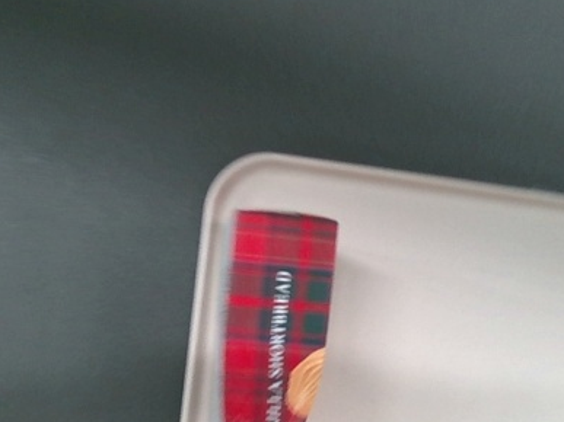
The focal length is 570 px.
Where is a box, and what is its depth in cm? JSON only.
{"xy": [277, 376], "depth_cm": 21.4}
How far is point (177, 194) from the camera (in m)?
0.31
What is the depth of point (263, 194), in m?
0.31
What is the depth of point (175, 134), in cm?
31.0
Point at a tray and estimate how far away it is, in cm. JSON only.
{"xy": [515, 338], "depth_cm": 33.4}
